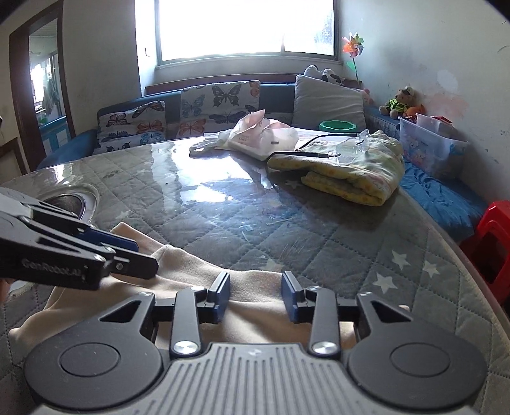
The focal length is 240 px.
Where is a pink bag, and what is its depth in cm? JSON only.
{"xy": [261, 134], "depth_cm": 37.4}
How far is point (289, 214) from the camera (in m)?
0.270
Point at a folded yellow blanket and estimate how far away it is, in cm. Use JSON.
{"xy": [351, 166], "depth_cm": 28.0}
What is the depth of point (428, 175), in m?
1.041
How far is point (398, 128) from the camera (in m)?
1.295
